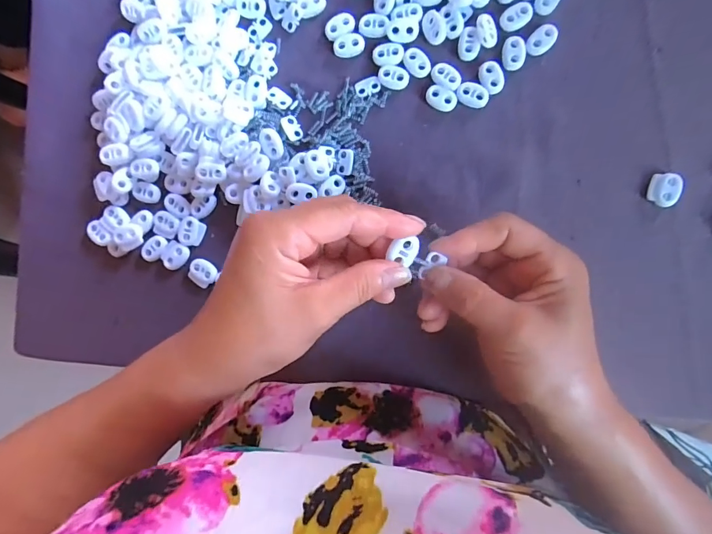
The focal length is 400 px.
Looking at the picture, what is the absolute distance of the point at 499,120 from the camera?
285 mm

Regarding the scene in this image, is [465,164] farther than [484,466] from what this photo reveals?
Yes

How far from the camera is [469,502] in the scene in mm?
168

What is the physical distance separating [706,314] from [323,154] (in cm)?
28.6

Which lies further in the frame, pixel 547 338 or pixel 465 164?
pixel 465 164

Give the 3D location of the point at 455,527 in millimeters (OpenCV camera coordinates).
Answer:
(40, 106, 162)

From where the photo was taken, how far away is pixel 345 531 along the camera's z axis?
165mm

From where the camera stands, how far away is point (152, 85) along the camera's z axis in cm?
29.7

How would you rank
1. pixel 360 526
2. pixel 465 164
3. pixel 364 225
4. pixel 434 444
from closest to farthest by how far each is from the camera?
pixel 360 526 → pixel 364 225 → pixel 434 444 → pixel 465 164

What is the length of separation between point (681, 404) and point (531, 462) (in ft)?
0.387

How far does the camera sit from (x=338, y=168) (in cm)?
29.3

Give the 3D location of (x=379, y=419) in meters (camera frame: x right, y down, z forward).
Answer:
(0.016, 0.099, 0.259)

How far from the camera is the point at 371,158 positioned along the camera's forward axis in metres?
0.296

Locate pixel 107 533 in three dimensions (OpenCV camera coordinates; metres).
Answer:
(-0.087, 0.093, 0.140)

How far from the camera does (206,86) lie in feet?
0.980

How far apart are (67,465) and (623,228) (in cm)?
37.3

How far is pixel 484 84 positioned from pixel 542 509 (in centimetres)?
25.9

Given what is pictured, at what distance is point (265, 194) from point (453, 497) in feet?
0.726

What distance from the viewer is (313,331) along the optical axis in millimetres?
204

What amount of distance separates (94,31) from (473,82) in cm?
33.0

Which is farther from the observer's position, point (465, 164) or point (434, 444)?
point (465, 164)

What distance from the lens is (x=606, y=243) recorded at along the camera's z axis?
278mm

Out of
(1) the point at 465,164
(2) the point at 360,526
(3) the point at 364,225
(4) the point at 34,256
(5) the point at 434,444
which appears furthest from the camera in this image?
(4) the point at 34,256
